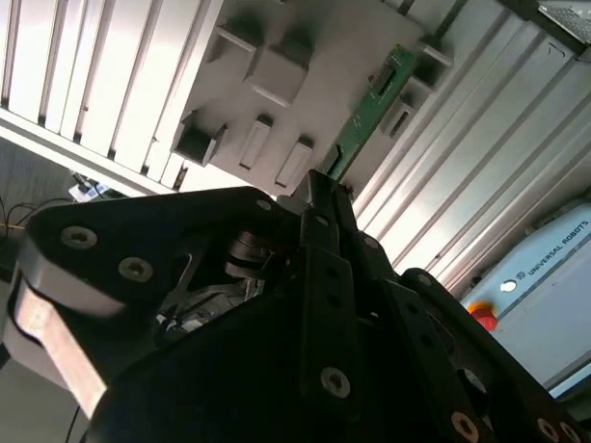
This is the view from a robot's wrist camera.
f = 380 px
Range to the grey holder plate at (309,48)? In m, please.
0.352 meters

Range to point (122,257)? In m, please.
0.076 meters

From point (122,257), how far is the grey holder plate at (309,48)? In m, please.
0.326 meters

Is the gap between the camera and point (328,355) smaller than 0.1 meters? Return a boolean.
true

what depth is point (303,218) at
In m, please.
0.124 meters

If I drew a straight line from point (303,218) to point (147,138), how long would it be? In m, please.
0.350 meters

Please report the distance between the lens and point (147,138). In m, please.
0.419 meters

